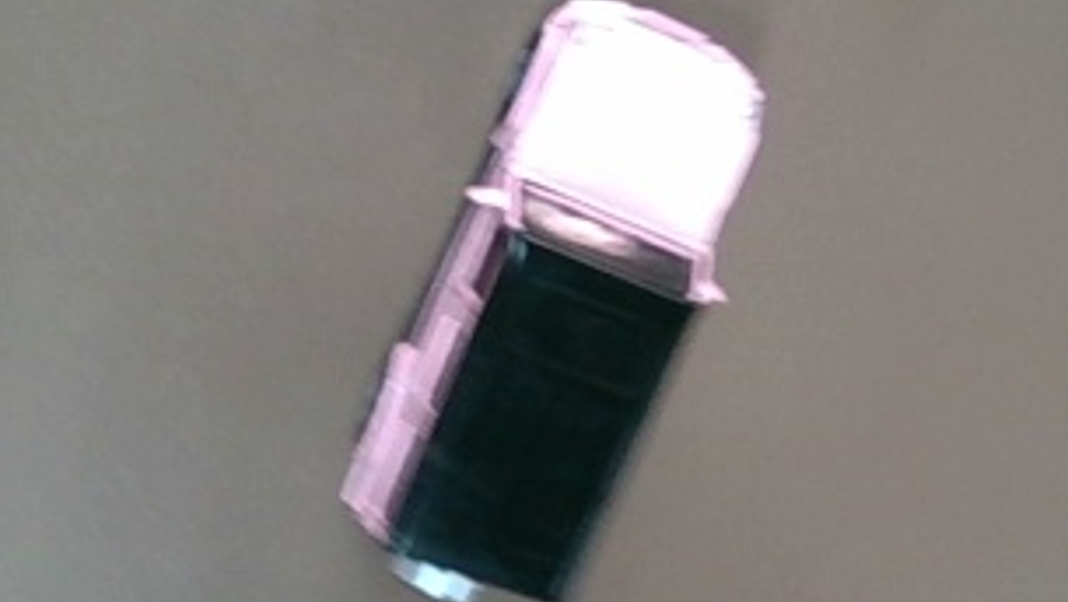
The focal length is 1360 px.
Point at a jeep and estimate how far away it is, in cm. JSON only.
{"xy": [565, 302], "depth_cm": 27.1}
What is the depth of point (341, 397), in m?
0.314
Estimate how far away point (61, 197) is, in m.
0.291
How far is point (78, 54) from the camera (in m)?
0.285
